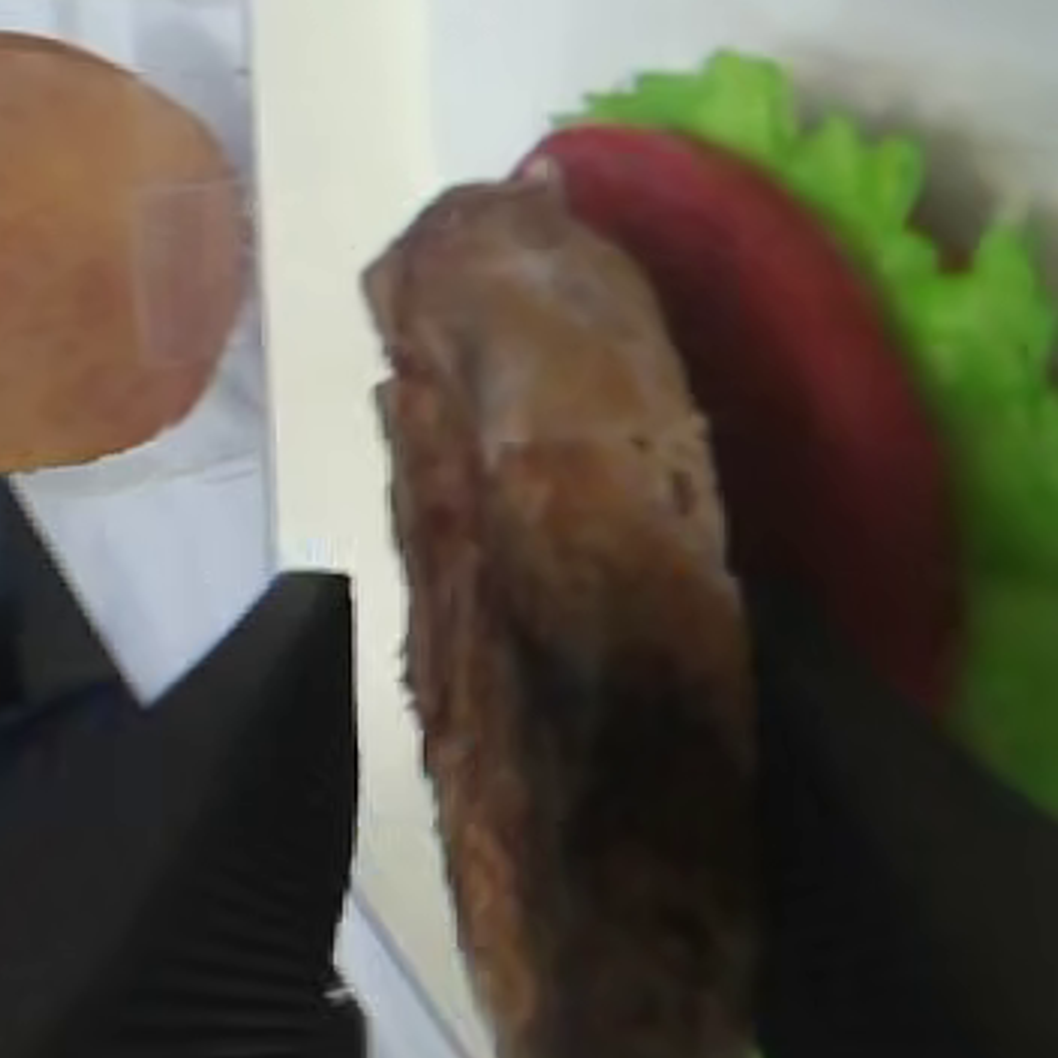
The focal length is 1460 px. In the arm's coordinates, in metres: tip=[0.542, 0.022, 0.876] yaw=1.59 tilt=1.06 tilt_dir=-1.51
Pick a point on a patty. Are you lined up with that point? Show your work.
Patty: at (560, 662)
Going straight down, the gripper lands at: (776, 575)
Gap right in the picture ≈ 0.014 m (measured parallel to the ground, though from here the point appears left of the landing spot)
Gap up in the picture ≈ 0.010 m (measured parallel to the ground, though from here the point appears below the landing spot)
Picture right, in the arm's axes = (cos(yaw), sin(yaw)) = (cos(1.59), sin(1.59)) = (-0.019, 1.000)
Picture up, in the arm's axes = (-sin(yaw), cos(yaw)) = (-1.000, -0.019)
Move = gap right · picture right + gap up · picture up = 0.014 · (-0.019, 1.000) + 0.010 · (-1.000, -0.019) = (-0.010, 0.014) m
Target = tip + move = (0.542, 0.022) + (-0.010, 0.014) = (0.532, 0.036) m
Distance to move = √((-0.010)² + 0.014²) = 0.017 m
Lined up (within 0.02 m)? 0.017 < 0.02, so yes
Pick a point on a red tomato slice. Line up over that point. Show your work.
Red tomato slice: at (791, 392)
Going straight down, the gripper lands at: (776, 575)
Gap right in the picture ≈ -0.001 m
Gap up in the picture ≈ 0.018 m
Picture right, in the arm's axes = (cos(yaw), sin(yaw)) = (cos(1.59), sin(1.59)) = (-0.019, 1.000)
Picture up, in the arm's axes = (-sin(yaw), cos(yaw)) = (-1.000, -0.019)
Move = gap right · picture right + gap up · picture up = -0.001 · (-0.019, 1.000) + 0.018 · (-1.000, -0.019) = (-0.018, -0.001) m
Target = tip + move = (0.542, 0.022) + (-0.018, -0.001) = (0.524, 0.021) m
Distance to move = √((-0.018)² + (-0.001)²) = 0.018 m
Lined up before moving (within 0.02 m)? 0.018 < 0.02, so yes
